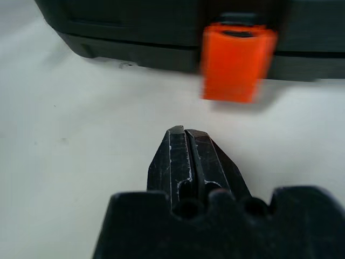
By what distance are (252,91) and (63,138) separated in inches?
4.28

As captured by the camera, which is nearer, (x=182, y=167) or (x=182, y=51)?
(x=182, y=167)

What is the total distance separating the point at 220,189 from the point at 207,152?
1.6 centimetres

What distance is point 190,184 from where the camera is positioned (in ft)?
0.208

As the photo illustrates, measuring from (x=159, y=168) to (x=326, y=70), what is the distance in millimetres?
100

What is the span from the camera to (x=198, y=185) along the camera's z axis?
0.066 metres

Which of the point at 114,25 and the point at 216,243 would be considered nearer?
the point at 216,243

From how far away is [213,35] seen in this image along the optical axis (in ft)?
0.286

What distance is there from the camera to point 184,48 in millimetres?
114

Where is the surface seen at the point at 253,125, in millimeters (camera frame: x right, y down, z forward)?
(43, -1, 113)

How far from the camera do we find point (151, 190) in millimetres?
62

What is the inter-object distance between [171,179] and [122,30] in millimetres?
92

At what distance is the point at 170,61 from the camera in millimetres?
128

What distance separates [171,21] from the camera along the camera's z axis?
0.103 meters

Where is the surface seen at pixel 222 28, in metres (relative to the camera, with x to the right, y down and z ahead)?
(0.021, -0.041, 0.089)

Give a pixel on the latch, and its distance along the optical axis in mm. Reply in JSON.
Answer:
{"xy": [234, 61], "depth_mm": 91}

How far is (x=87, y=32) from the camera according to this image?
128 millimetres

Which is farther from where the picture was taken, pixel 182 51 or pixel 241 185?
pixel 182 51
